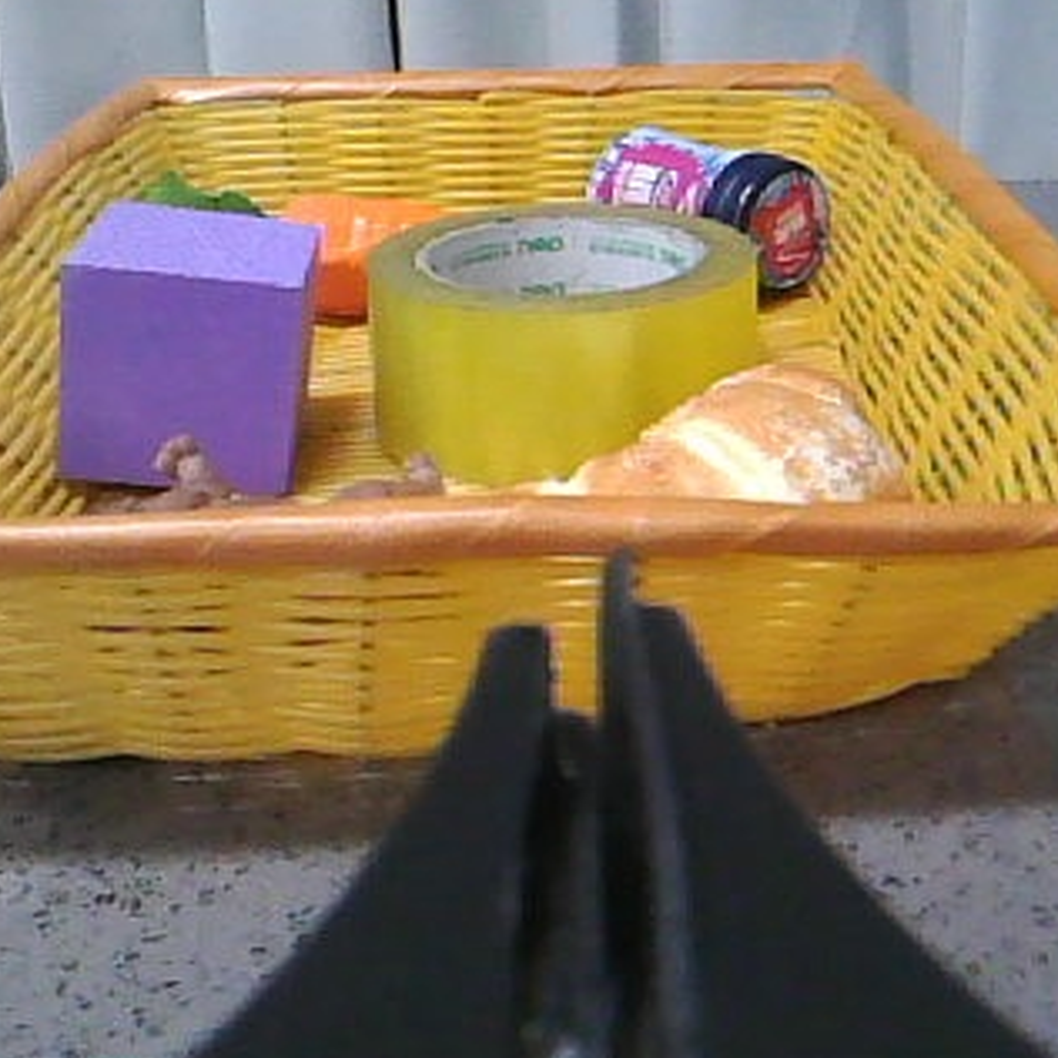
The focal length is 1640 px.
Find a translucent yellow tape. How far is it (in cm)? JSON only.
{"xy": [570, 343], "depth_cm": 41.3}
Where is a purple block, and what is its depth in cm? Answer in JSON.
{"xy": [192, 349], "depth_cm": 41.8}
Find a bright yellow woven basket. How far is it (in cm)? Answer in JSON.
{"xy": [403, 617], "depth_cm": 28.0}
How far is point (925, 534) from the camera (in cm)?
27.2
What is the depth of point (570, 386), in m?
0.416
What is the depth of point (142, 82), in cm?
61.7
